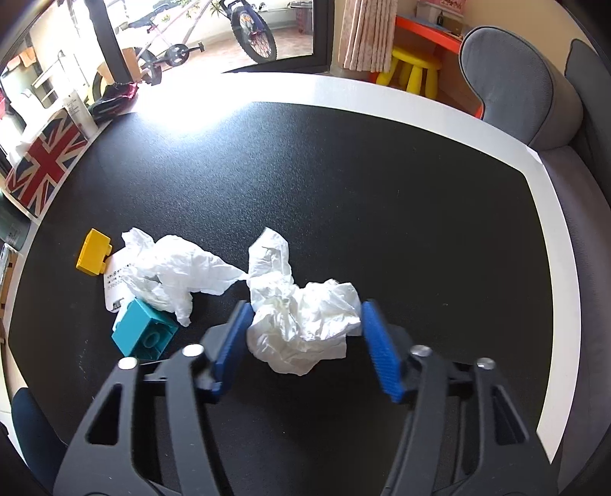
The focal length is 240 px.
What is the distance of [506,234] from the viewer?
15.2cm

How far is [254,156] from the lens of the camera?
0.19 metres

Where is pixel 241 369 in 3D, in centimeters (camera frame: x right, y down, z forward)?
(-3.7, 7.1, 11.9)

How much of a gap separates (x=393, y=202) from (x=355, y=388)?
131mm

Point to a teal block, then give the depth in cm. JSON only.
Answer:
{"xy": [145, 336], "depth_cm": 10.2}

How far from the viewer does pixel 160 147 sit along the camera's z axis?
0.683ft

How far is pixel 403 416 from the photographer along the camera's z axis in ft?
0.34

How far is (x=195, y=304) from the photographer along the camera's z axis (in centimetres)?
13.6

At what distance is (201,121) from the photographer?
22.4 cm

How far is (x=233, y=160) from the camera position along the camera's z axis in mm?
189

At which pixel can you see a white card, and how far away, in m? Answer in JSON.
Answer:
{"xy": [115, 282], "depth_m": 0.133}

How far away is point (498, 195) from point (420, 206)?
10.6cm

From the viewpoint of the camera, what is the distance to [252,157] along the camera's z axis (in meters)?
0.19

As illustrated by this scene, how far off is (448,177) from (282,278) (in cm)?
17.2

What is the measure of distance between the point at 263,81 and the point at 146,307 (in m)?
0.30

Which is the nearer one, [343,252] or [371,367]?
[371,367]

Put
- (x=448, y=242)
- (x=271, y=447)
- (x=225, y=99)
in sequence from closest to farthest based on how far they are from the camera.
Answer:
(x=271, y=447)
(x=448, y=242)
(x=225, y=99)

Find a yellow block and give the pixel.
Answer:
[94,258]

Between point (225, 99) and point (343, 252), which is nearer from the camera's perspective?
point (343, 252)

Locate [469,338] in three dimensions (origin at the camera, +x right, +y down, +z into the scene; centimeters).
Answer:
(11.0, 6.1, 12.0)
